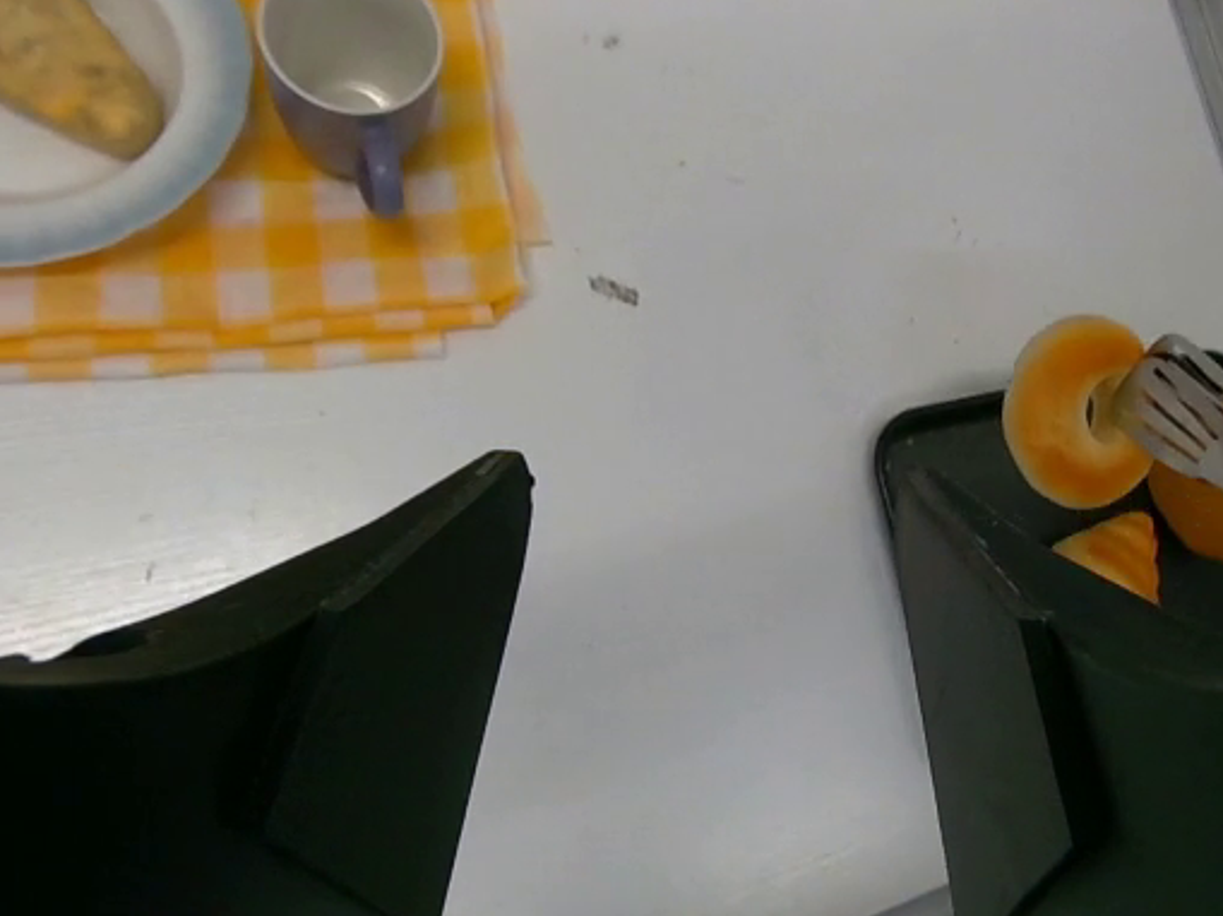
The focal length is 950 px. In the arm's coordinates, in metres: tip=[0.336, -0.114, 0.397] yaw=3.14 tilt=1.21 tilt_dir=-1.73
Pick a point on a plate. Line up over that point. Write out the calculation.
Plate: at (54, 200)
Where the gripper would land: (452, 601)
Offset right in the image ≈ -0.200 m
Offset up in the image ≈ 0.174 m
Image right, in the arm's axes = (cos(yaw), sin(yaw)) = (cos(3.14), sin(3.14)) = (-1.000, 0.002)
Image up, in the arm's axes = (-sin(yaw), cos(yaw)) = (-0.002, -1.000)
Move = offset right · image right + offset up · image up = -0.200 · (-1.000, 0.002) + 0.174 · (-0.002, -1.000) = (0.200, -0.174) m
New position = tip + move = (0.336, -0.114) + (0.200, -0.174) = (0.536, -0.288) m
Length of the move = √(0.200² + (-0.174)²) = 0.265 m
Lined up already (within 0.02 m)? 0.265 ≥ 0.02, so no
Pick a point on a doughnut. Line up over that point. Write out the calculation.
Doughnut: at (1072, 458)
Where the gripper would land: (452, 601)
Offset right in the image ≈ 0.282 m
Offset up in the image ≈ 0.071 m
Image right, in the arm's axes = (cos(yaw), sin(yaw)) = (cos(3.14), sin(3.14)) = (-1.000, 0.002)
Image up, in the arm's axes = (-sin(yaw), cos(yaw)) = (-0.002, -1.000)
Move = offset right · image right + offset up · image up = 0.282 · (-1.000, 0.002) + 0.071 · (-0.002, -1.000) = (-0.282, -0.070) m
New position = tip + move = (0.336, -0.114) + (-0.282, -0.070) = (0.054, -0.184) m
Length of the move = √((-0.282)² + (-0.070)²) = 0.291 m
Lined up already (within 0.02 m)? 0.291 ≥ 0.02, so no
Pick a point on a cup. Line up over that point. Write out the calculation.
Cup: at (347, 32)
Where the gripper would land: (452, 601)
Offset right in the image ≈ -0.085 m
Offset up in the image ≈ 0.275 m
Image right, in the arm's axes = (cos(yaw), sin(yaw)) = (cos(3.14), sin(3.14)) = (-1.000, 0.002)
Image up, in the arm's axes = (-sin(yaw), cos(yaw)) = (-0.002, -1.000)
Move = offset right · image right + offset up · image up = -0.085 · (-1.000, 0.002) + 0.275 · (-0.002, -1.000) = (0.084, -0.275) m
New position = tip + move = (0.336, -0.114) + (0.084, -0.275) = (0.420, -0.389) m
Length of the move = √(0.084² + (-0.275)²) = 0.288 m
Lined up already (within 0.02 m)? 0.288 ≥ 0.02, so no
